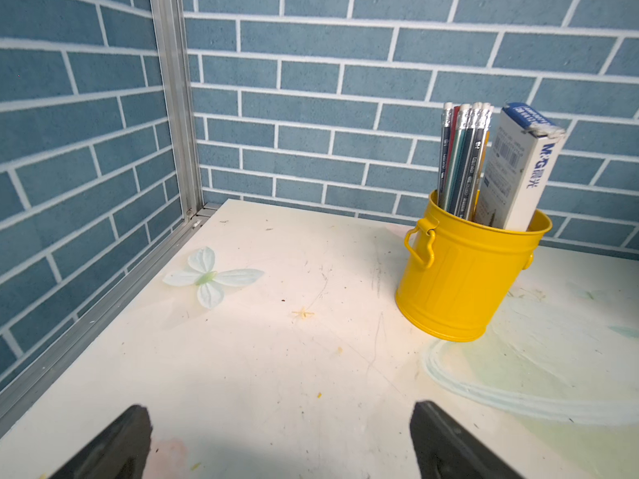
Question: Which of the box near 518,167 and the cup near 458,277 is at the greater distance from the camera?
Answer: cup

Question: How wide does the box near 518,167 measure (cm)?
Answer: 4.9

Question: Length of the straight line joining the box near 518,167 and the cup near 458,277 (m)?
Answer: 0.089

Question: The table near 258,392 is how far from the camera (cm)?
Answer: 22.0

